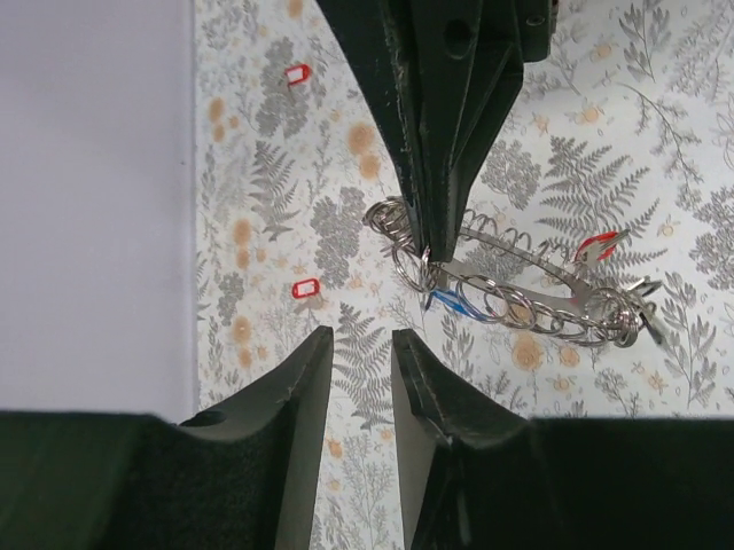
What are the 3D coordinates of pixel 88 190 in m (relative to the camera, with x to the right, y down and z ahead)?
(-0.403, -0.130, 0.633)

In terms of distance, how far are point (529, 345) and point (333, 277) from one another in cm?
25.3

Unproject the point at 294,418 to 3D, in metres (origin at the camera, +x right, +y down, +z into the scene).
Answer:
(-0.013, 0.023, 0.076)

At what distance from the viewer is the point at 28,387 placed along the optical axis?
55.6 centimetres

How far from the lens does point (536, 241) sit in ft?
1.412

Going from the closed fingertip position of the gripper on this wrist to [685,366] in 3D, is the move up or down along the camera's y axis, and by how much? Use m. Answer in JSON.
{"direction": "down", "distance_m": 0.051}

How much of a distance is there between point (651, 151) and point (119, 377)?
2.348ft

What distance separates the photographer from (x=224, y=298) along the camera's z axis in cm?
68.7

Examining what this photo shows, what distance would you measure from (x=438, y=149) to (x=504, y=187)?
33.4 cm

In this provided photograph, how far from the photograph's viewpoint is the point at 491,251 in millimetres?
455

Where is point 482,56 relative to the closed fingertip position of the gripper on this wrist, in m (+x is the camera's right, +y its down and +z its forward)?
(0.042, -0.094, 0.000)

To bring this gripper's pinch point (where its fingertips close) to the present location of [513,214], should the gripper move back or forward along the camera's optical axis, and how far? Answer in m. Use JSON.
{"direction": "forward", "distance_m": 0.295}

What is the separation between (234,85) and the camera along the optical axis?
2.275 feet

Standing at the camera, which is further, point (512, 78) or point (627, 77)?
point (627, 77)

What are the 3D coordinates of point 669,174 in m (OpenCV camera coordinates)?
(0.252, -0.090, 0.372)

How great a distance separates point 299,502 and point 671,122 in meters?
0.432

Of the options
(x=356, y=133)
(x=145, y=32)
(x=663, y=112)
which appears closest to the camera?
(x=663, y=112)

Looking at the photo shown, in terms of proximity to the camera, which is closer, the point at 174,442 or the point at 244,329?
the point at 174,442

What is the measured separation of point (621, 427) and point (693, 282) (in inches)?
16.10

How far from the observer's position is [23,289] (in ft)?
1.832

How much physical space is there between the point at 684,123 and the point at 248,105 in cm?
55.8

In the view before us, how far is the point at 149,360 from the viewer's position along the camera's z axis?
691 millimetres

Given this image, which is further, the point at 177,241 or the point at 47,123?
the point at 177,241

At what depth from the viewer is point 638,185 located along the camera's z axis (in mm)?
384

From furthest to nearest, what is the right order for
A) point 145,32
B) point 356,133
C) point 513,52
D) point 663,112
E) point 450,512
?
point 145,32, point 356,133, point 663,112, point 513,52, point 450,512

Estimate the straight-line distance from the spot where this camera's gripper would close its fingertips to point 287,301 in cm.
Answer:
47.6

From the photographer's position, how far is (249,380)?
25.54 inches
